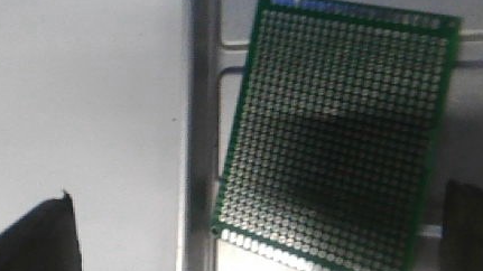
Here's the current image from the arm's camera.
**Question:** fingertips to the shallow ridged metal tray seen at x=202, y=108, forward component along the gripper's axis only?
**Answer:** approximately 67 mm

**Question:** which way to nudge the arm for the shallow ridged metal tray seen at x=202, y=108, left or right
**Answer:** left

